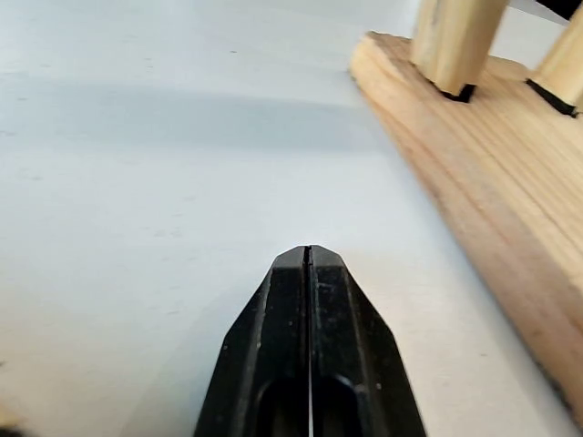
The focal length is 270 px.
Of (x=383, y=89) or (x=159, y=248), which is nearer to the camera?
(x=159, y=248)

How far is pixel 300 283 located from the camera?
72 mm

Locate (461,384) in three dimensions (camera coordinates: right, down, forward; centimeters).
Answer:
(5.0, 4.6, 8.6)

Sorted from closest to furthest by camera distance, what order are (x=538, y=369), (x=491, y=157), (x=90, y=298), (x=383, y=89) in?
(x=90, y=298), (x=538, y=369), (x=491, y=157), (x=383, y=89)

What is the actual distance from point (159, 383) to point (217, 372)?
2.1cm

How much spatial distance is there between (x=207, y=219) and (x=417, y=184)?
10.0cm

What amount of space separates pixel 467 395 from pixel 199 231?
9.9 cm

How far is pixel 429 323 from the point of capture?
95mm

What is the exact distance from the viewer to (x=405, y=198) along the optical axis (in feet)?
0.417

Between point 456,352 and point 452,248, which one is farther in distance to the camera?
point 452,248

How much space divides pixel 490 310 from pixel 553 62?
0.584 feet

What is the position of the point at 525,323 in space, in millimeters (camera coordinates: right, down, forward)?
(81, 31, 99)

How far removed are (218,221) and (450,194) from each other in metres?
0.100

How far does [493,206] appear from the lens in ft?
0.357

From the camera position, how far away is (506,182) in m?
0.112

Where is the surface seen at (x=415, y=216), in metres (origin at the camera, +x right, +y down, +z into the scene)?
(0.051, -0.009, 0.122)

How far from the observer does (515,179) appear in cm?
11.5

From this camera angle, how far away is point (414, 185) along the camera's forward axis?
0.134 metres

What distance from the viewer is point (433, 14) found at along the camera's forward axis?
0.136m

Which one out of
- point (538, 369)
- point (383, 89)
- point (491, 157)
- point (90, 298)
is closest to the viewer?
point (90, 298)

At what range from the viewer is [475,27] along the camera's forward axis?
12.5 centimetres

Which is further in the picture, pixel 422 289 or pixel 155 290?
pixel 422 289

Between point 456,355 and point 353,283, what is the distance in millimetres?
50
